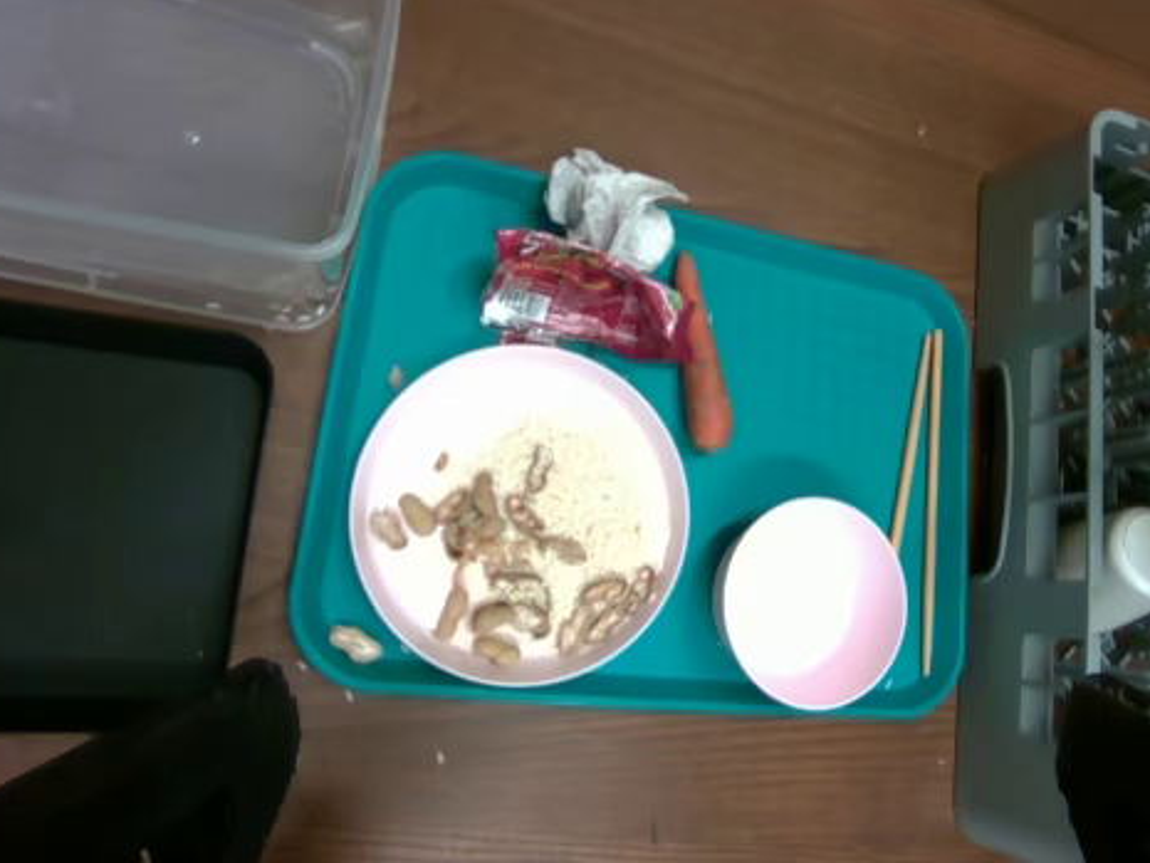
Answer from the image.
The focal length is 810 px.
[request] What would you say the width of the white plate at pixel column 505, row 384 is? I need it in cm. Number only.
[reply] 19
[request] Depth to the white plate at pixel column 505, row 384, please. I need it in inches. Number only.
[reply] 18
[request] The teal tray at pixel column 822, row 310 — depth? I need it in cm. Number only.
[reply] 56
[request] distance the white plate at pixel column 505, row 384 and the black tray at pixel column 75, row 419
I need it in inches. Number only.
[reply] 8
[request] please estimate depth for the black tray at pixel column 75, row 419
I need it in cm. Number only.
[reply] 39
